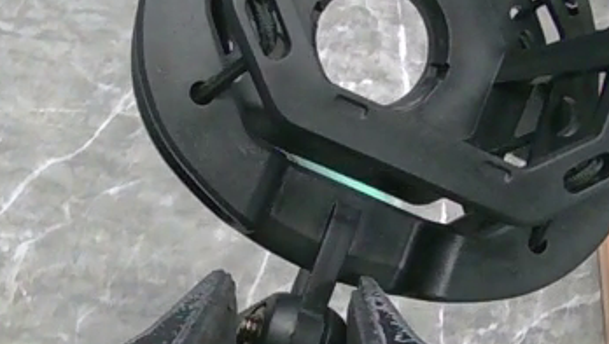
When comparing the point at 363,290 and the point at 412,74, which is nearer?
the point at 363,290

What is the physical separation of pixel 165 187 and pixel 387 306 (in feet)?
1.114

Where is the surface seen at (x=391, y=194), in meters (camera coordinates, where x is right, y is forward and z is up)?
(0.017, 0.145, -0.004)

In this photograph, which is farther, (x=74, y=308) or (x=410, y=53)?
(x=410, y=53)

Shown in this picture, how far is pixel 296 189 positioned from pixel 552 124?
5.9 centimetres

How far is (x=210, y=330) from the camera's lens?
11.2cm

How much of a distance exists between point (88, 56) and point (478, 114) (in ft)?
1.112

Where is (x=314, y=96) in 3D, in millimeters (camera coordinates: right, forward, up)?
(2, 130, 13)

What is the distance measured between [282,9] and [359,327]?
55 mm

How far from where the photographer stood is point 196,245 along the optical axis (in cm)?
44.2

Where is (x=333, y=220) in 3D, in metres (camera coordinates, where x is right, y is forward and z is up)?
(0.006, 0.143, -0.009)

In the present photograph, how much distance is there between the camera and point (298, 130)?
0.130 meters

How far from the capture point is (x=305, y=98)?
12.9 cm

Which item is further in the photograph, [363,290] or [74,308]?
[74,308]

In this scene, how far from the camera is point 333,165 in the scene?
140 mm

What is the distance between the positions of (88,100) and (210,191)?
0.335 meters

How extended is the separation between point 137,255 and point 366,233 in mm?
299

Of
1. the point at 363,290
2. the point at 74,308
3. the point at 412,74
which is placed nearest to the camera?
the point at 363,290

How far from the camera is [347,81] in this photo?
0.542 m

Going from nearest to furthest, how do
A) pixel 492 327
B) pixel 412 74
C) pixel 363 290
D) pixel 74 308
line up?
pixel 363 290 < pixel 74 308 < pixel 492 327 < pixel 412 74

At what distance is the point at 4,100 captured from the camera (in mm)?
430

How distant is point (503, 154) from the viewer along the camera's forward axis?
17.0 centimetres

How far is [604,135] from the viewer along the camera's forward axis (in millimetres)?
147
